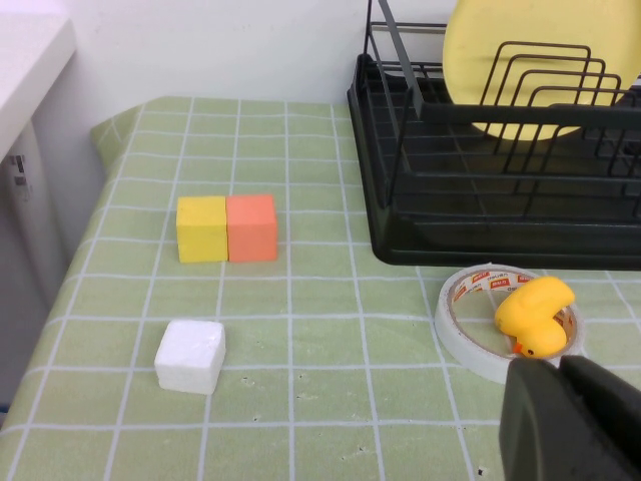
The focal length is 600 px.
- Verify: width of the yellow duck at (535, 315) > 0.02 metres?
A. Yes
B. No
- A
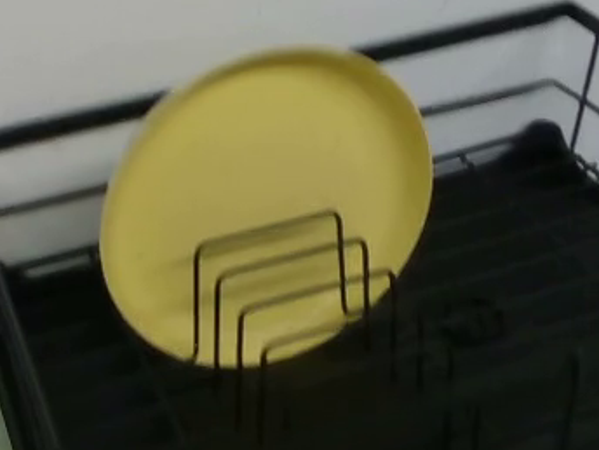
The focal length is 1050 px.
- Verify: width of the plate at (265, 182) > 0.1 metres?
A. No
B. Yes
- B
